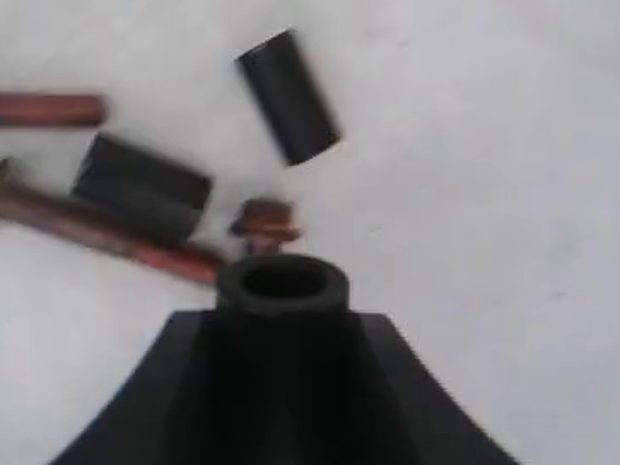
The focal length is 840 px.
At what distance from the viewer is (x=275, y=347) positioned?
10.1cm

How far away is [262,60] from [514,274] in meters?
0.101

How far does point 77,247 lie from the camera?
0.220 metres

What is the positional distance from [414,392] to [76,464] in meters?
0.036

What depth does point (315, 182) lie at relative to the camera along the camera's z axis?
233 millimetres

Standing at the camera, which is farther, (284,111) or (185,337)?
(284,111)

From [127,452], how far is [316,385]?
28 millimetres

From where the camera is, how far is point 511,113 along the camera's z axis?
0.245 metres

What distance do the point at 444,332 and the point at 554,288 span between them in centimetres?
3.6

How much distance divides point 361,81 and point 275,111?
0.107 ft

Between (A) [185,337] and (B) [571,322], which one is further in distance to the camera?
(B) [571,322]

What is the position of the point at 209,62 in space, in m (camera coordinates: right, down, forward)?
(-0.027, -0.046, 0.222)

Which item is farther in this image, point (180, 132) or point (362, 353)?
point (180, 132)

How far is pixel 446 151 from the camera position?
0.794 ft

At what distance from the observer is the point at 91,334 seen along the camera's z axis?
22.3 cm

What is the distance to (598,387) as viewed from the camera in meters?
0.262

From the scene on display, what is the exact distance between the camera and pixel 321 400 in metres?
0.105

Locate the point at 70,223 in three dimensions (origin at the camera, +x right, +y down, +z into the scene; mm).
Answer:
(-59, -2, 205)

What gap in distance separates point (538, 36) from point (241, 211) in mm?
100

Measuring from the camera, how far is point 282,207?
0.719ft

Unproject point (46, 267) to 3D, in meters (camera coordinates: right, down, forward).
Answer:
(-0.068, 0.009, 0.218)
